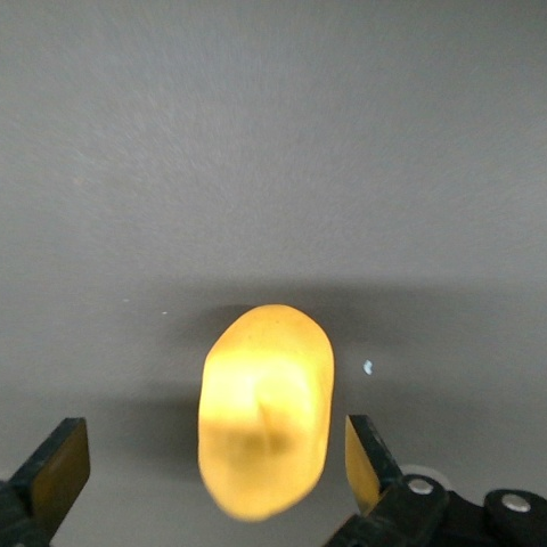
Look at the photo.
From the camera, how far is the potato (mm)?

166 mm.

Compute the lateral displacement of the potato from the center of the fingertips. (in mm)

18 mm right.

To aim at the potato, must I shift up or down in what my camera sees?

Up.

